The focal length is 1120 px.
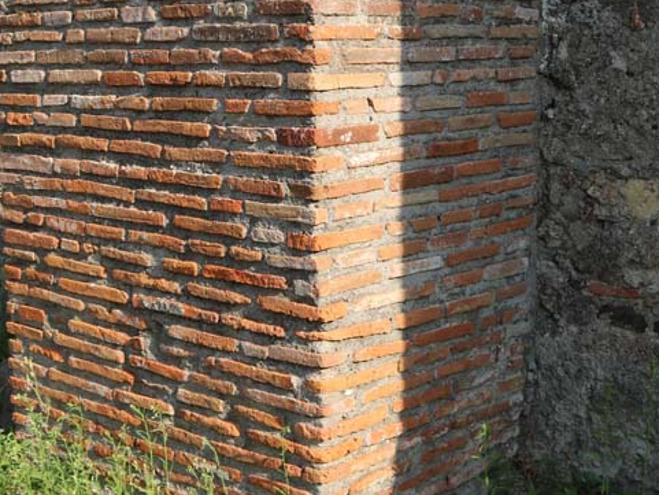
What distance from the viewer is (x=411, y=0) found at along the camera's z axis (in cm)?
308

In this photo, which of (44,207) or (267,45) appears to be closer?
(267,45)

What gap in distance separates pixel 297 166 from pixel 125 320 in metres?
0.87

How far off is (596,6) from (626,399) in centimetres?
120

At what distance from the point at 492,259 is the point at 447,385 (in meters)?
0.41

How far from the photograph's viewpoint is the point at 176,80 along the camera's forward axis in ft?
10.5

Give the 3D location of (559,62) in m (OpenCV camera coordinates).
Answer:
(0.71, -0.57, 3.43)

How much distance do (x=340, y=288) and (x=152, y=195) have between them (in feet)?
2.24

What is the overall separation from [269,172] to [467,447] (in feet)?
3.69

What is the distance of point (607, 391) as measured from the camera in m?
3.48

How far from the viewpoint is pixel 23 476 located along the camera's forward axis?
140 inches

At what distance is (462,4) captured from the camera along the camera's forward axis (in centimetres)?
320

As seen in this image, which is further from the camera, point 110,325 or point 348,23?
point 110,325

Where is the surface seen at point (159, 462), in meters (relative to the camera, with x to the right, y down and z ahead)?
(-0.52, 0.66, 3.44)

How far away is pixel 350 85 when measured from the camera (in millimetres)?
2953

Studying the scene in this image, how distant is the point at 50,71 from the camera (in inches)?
141

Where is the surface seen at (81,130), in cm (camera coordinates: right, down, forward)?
(-78, -37, 350)

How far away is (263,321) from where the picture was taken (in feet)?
10.1

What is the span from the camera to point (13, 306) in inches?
150

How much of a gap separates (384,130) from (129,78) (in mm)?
815
